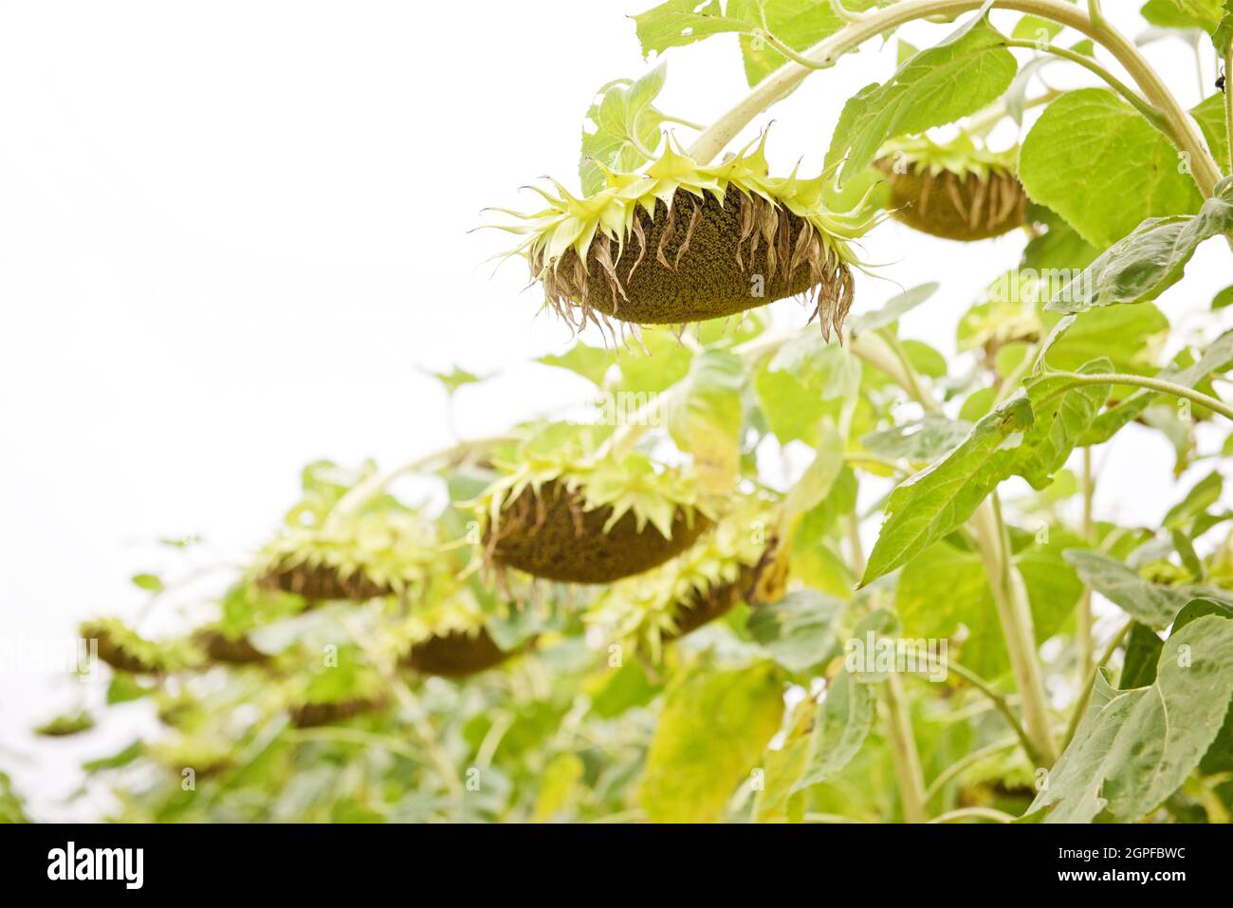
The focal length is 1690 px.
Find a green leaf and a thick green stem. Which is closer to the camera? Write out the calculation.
Green leaf: pixel (925, 94), depth ≈ 112.1 cm
Thick green stem: pixel (1014, 623), depth ≈ 141.1 cm
Depths: 112.1 < 141.1
Closer to the camera: green leaf
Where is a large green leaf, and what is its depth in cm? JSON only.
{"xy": [984, 467], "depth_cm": 107.3}
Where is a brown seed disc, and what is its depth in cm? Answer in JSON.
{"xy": [701, 266], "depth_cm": 99.4}
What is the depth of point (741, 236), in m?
0.980
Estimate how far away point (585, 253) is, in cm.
99.8
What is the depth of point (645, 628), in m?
1.513
